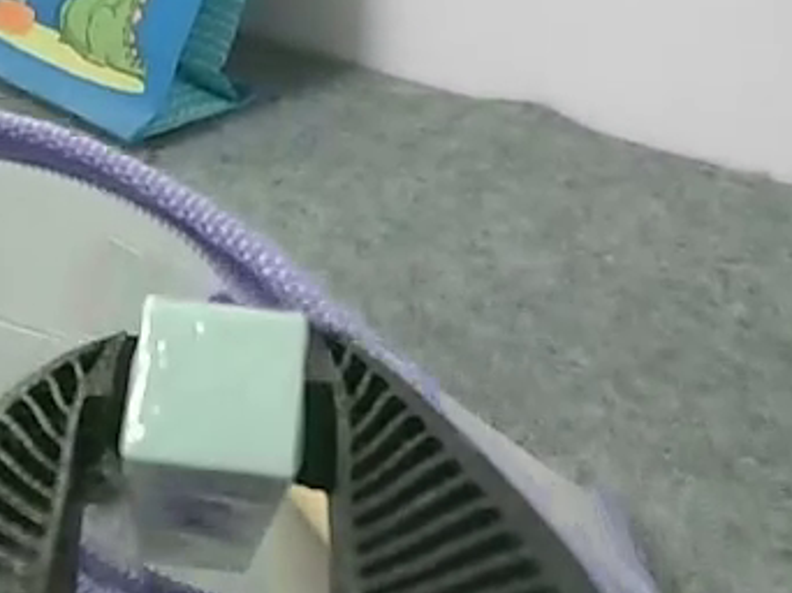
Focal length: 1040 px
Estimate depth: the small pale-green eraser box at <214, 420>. Somewhere near 11.4 centimetres.
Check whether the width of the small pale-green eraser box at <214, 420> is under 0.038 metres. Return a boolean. True
